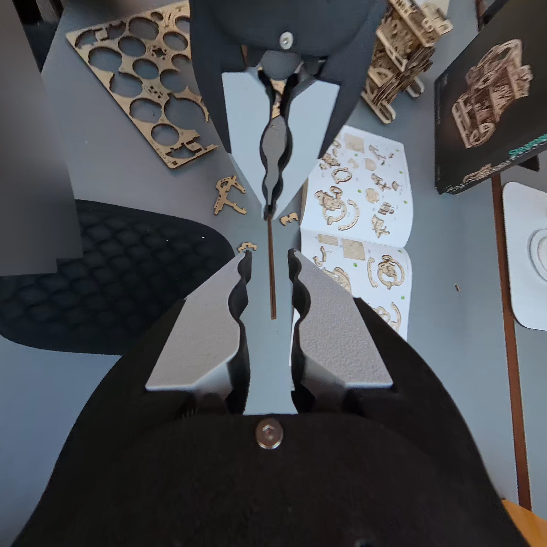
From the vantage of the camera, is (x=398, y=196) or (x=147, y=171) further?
(x=398, y=196)

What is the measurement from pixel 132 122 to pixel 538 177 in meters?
0.611

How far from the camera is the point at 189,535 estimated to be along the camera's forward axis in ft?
0.124

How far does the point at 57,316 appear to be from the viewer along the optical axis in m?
0.177

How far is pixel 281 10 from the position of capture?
10.0 cm

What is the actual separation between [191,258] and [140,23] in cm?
27.3

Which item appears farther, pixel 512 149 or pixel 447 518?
pixel 512 149

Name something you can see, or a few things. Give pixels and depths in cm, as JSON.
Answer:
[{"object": "punched-out wooden sheet", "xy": [139, 77], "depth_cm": 23.9}, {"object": "white mat", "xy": [526, 254], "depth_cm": 34.4}, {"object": "black box", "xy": [488, 97], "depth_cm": 26.9}, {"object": "assembled wooden model", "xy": [399, 62], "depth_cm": 27.1}]

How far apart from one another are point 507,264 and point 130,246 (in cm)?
48.7

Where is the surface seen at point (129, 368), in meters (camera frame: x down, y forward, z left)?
(0.028, 0.068, 0.043)

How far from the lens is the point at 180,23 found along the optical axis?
0.867 feet

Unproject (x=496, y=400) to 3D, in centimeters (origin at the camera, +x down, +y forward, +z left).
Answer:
(16.2, 29.2, -28.4)

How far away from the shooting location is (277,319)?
23.8 cm

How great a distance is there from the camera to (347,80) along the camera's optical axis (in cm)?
12.3

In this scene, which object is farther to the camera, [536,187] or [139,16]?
[536,187]

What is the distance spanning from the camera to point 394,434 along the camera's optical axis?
0.164 ft

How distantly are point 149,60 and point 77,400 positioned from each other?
1.109 feet

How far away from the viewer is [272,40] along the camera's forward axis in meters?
0.107
